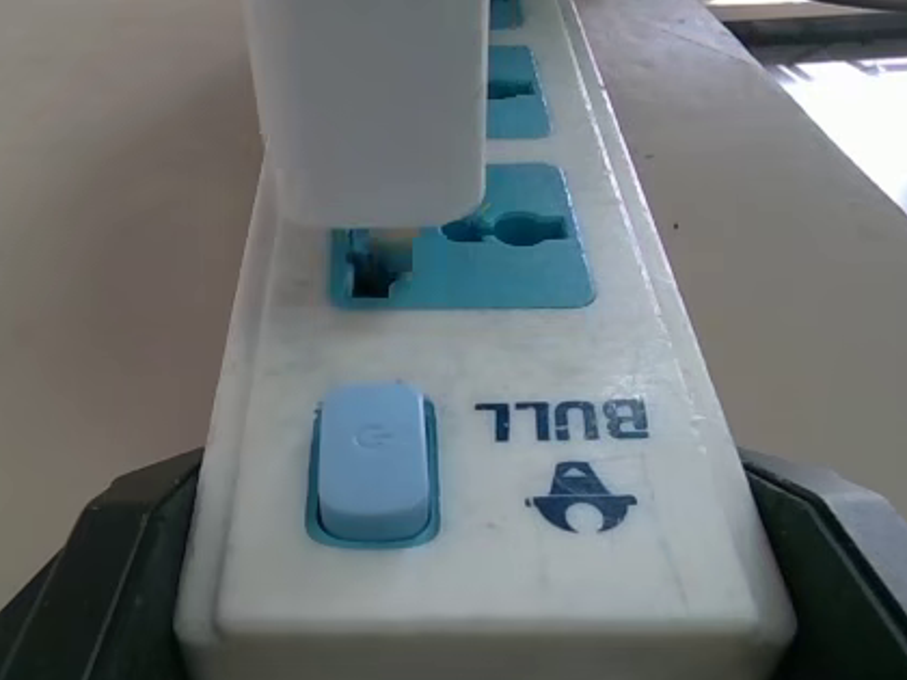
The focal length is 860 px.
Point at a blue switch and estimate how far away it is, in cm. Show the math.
Pixel: (368, 458)
Opposite edges: (309, 465), (437, 465)
Span in the image = 437 − 309 = 128 px
Real span ≈ 1.3 cm
Depth = focal length × real span ÷ span in the image = 860 × 1.3 ÷ 128 = 8.7 cm
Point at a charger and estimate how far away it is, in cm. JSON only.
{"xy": [368, 46], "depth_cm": 7.6}
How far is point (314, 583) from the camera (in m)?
0.08
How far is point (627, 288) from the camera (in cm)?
10.8
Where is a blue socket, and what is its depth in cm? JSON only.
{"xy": [467, 249], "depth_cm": 11.3}
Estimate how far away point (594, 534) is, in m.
0.08
